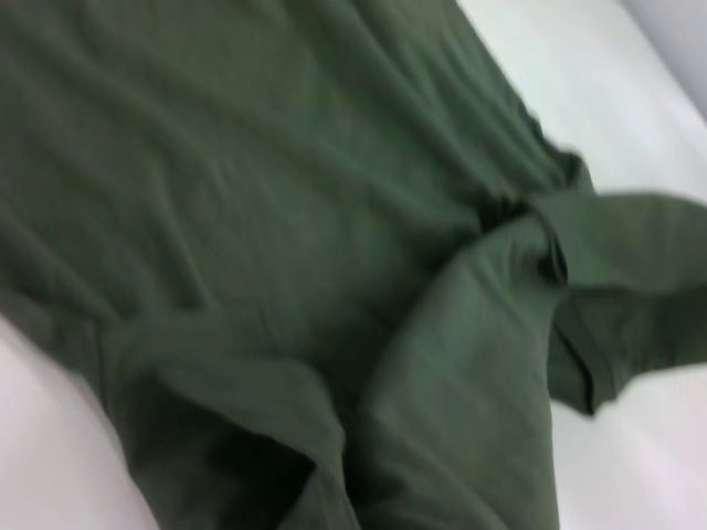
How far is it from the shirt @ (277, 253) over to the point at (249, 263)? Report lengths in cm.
1.8 cm
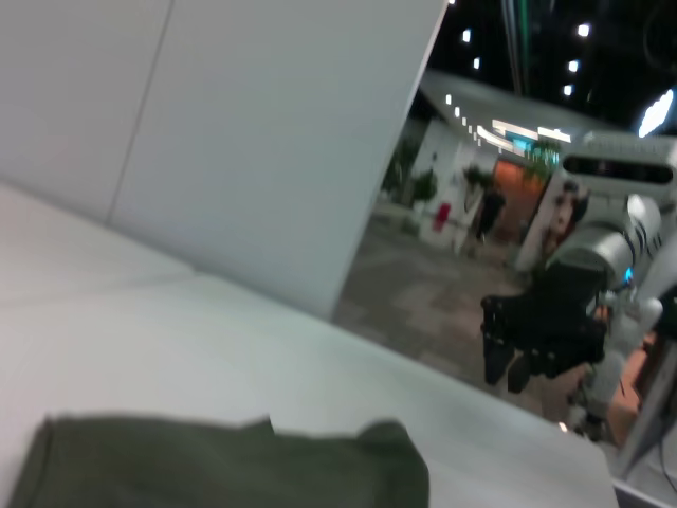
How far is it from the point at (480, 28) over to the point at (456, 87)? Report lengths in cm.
105.9 cm
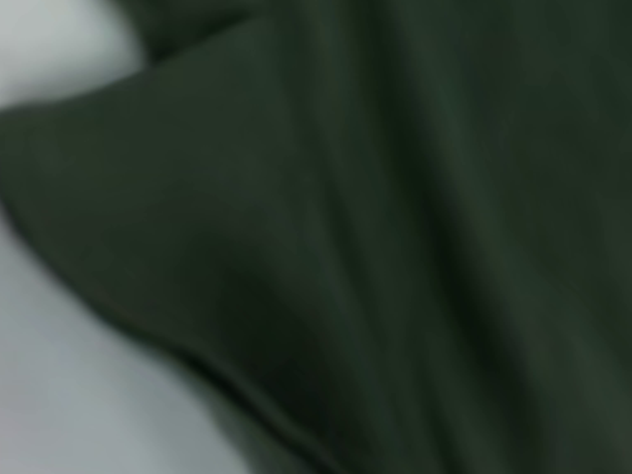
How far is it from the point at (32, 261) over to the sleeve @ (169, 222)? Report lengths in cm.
3.5 cm
